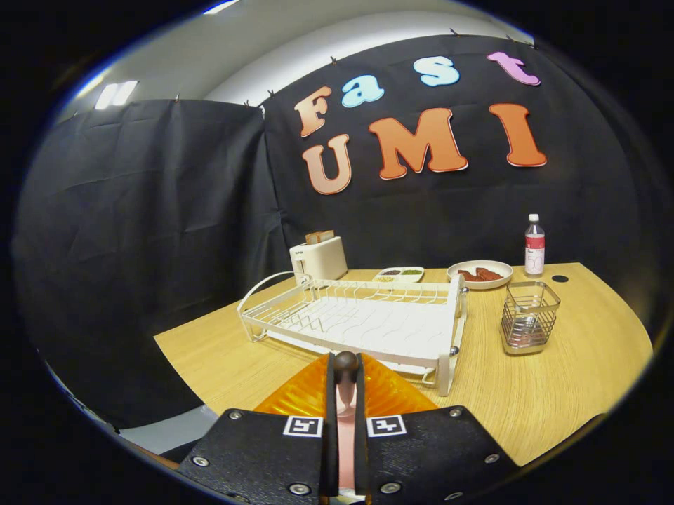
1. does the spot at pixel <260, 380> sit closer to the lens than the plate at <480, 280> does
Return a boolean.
True
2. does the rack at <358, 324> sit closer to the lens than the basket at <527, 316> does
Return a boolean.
False
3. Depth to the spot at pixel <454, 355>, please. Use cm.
20.4 centimeters.
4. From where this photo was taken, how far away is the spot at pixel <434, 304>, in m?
0.428 meters.
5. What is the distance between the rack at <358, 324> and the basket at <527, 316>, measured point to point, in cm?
30.4 centimeters.
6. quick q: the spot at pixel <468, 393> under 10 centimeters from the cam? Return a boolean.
False
